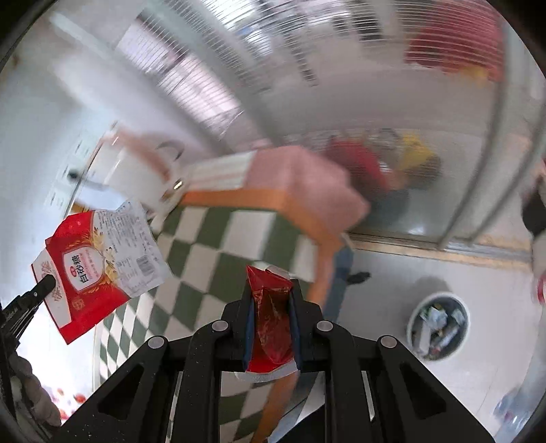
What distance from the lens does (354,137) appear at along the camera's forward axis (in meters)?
0.412

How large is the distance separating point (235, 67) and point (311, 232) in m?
0.351

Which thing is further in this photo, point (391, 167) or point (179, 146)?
point (179, 146)

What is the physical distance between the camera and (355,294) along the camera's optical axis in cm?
89.6

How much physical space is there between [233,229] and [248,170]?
11.3cm

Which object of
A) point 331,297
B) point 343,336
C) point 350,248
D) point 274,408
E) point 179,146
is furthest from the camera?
point 350,248

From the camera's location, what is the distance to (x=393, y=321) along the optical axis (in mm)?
759

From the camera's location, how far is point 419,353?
45.7 cm

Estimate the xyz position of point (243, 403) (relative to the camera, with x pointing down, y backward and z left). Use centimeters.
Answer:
(30.7, -28.1, 5.0)

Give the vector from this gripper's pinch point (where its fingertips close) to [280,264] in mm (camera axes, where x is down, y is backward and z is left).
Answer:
(12, -186, -13)

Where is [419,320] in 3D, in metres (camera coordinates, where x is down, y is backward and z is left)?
(0.314, -0.564, -0.527)

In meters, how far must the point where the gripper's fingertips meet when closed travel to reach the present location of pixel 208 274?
0.224

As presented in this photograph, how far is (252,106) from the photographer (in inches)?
16.20

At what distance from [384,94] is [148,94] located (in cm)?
53.4

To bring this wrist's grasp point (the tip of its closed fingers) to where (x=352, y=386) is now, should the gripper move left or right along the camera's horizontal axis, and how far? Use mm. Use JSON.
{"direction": "right", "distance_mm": 24}

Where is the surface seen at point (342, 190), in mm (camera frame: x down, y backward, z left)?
(-82, -400, -141)

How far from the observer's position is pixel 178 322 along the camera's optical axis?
12.74 inches

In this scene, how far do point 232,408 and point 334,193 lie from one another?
43.9 cm

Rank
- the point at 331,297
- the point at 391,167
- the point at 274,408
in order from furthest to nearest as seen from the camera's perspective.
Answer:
1. the point at 331,297
2. the point at 391,167
3. the point at 274,408

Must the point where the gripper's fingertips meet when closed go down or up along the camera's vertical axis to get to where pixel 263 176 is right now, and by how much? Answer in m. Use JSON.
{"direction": "up", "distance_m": 0.128}

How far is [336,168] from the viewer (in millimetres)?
418

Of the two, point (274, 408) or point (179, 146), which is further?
point (179, 146)

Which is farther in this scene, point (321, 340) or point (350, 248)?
point (350, 248)

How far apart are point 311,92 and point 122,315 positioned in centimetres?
71.1

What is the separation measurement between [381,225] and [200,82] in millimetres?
815

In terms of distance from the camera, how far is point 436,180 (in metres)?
0.413

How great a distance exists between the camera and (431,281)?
734 mm
